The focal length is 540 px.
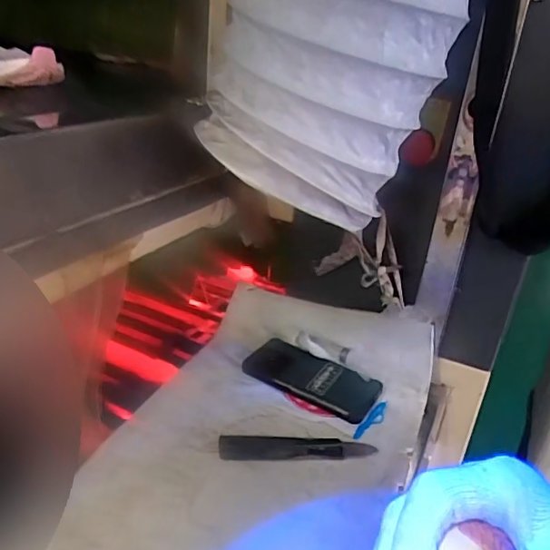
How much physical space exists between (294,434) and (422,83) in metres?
0.385

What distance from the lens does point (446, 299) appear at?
26.33 inches

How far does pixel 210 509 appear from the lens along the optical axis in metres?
0.504

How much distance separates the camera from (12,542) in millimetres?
445

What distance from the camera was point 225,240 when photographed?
0.721 m

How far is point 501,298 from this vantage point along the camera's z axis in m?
0.681

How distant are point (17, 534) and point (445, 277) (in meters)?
0.513

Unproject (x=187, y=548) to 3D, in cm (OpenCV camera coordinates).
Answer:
(-7.6, 23.7, 46.7)

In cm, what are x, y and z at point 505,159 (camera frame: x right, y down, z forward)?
(24.0, -12.1, 56.2)

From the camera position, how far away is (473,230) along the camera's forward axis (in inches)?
24.46

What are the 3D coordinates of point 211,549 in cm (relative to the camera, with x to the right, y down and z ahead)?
(-5.5, 24.0, 47.0)

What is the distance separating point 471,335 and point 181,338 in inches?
16.25

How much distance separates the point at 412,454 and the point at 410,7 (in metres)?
0.452

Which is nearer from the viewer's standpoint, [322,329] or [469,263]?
[469,263]

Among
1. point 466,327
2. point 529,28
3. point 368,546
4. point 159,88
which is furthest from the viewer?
point 159,88

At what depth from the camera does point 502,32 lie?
1.740 ft

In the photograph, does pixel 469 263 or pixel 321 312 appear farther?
pixel 321 312

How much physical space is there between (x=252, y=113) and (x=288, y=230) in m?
0.289

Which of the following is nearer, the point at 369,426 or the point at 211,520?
the point at 211,520

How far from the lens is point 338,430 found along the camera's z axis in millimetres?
605

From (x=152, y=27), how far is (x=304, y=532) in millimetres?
605

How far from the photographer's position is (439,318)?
2.232 feet

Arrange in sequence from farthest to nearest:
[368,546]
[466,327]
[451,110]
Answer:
[466,327] → [451,110] → [368,546]
